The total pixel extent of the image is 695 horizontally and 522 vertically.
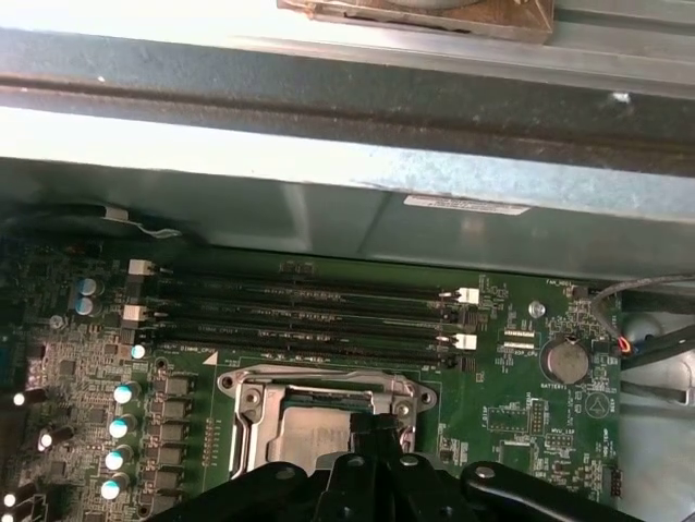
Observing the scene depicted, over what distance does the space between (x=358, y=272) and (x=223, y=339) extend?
71mm

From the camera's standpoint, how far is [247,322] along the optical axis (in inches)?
8.04

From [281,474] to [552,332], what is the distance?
0.159 metres

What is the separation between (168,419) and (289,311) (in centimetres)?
7.4

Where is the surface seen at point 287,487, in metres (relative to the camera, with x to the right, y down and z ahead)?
(-0.014, 0.053, 0.101)

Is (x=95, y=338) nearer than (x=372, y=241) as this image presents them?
No

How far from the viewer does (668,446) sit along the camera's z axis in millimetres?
223

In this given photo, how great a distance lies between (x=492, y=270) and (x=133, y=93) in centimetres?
18.0

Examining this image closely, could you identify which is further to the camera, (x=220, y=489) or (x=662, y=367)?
(x=662, y=367)

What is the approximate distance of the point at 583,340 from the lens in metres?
0.212

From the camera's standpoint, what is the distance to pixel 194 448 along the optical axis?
19.7 cm

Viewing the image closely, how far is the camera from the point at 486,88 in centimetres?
6.3

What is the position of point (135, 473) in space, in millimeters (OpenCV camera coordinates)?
(-97, 97, 194)

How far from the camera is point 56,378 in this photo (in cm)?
19.7

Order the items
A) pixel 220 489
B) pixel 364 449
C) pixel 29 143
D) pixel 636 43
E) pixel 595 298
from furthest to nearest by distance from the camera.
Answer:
pixel 636 43, pixel 595 298, pixel 364 449, pixel 220 489, pixel 29 143

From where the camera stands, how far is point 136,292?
187 mm

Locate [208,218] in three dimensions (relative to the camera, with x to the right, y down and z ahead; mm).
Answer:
(-53, -16, 165)

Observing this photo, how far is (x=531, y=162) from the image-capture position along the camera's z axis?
2.49 inches

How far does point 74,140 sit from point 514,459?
0.217 meters

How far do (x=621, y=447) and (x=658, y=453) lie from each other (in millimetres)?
20

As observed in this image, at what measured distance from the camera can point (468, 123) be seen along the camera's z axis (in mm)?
62

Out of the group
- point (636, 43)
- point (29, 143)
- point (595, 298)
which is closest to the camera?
point (29, 143)

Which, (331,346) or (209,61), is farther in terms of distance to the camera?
(331,346)
